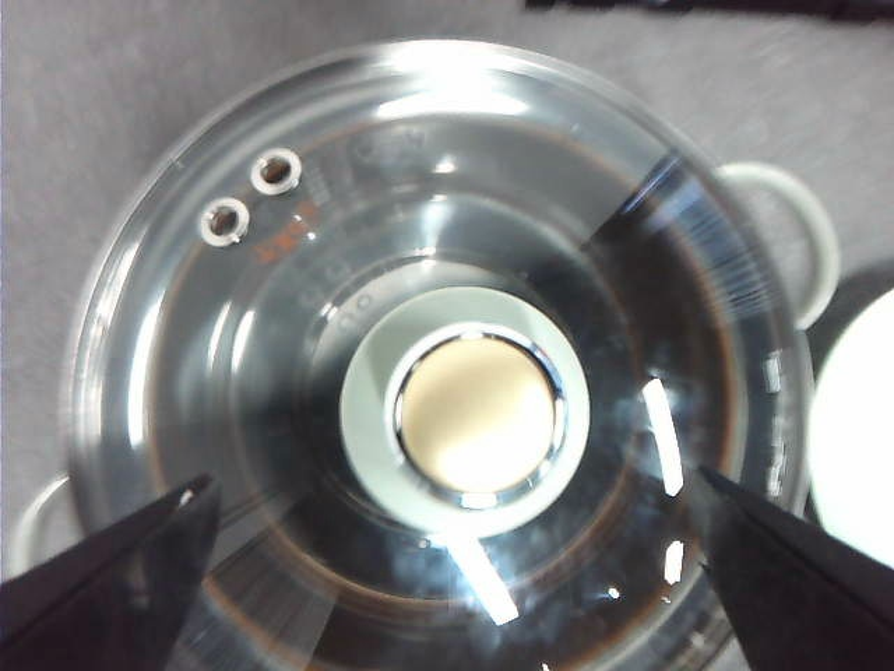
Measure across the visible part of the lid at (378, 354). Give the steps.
Physical size ≈ 24.2 cm
Opposite edges: (77, 353), (802, 357)
Size in the image = √((802 − 77)² + (357 − 353)²) = 725 px
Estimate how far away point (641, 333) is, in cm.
29.6
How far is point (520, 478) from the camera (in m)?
0.155
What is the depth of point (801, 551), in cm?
9.2
